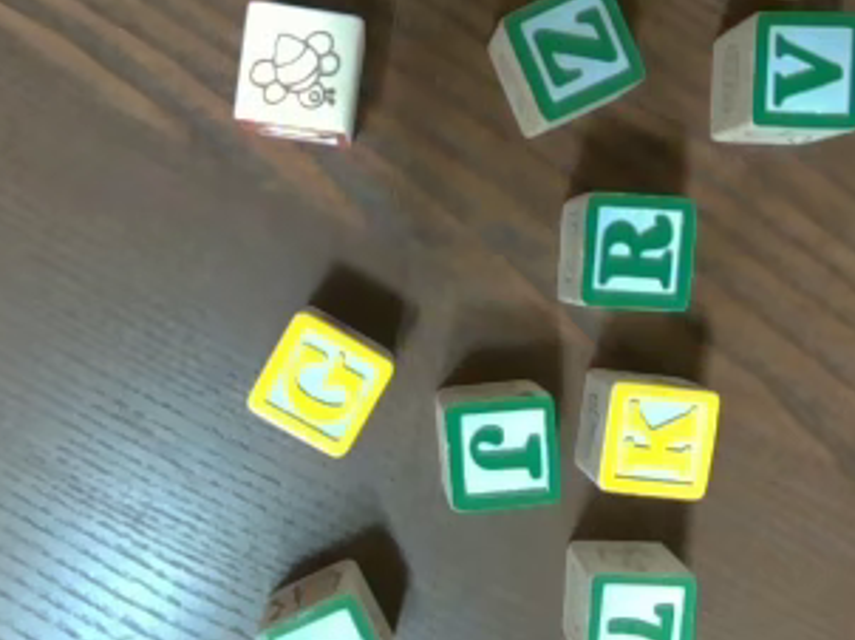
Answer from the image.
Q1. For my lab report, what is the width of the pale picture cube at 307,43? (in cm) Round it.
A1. 3 centimetres

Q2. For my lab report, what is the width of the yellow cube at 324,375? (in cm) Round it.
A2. 3 centimetres

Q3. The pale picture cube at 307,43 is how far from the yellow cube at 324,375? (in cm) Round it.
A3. 9 centimetres

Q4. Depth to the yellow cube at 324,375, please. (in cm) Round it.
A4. 25 centimetres

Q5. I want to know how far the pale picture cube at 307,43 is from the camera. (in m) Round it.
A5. 0.24 metres

